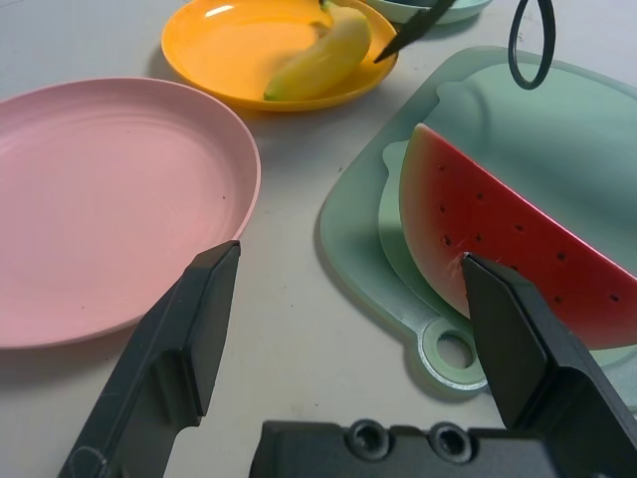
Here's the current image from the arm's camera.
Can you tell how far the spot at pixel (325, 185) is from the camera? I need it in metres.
0.269 m

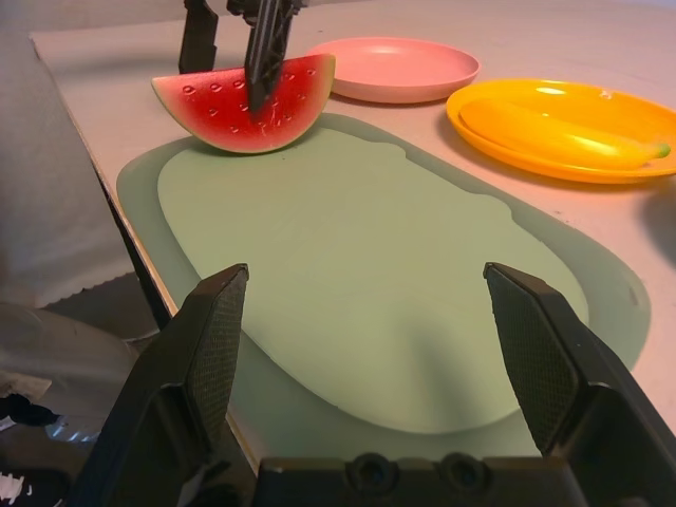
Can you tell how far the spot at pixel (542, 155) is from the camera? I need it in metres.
0.293 m

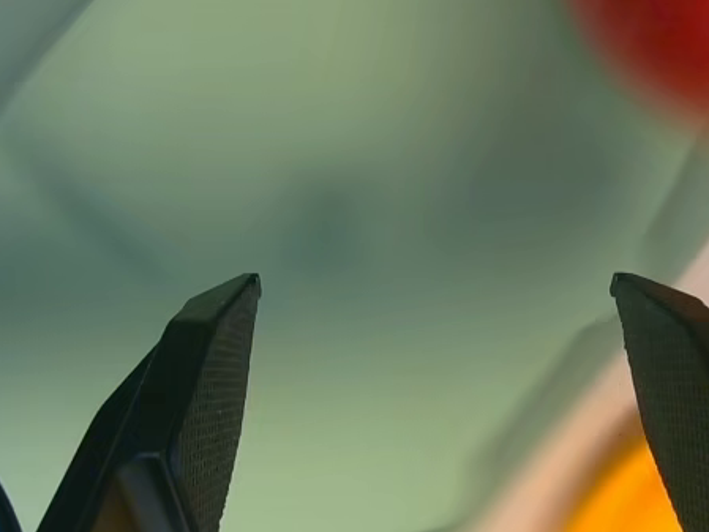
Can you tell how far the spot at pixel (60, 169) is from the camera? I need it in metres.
0.173 m

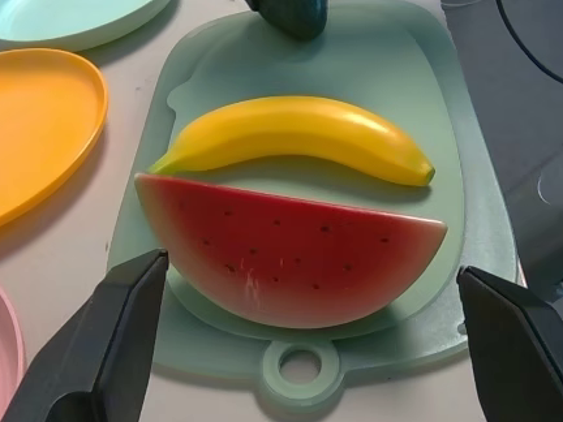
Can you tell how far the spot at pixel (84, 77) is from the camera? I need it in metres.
0.402 m

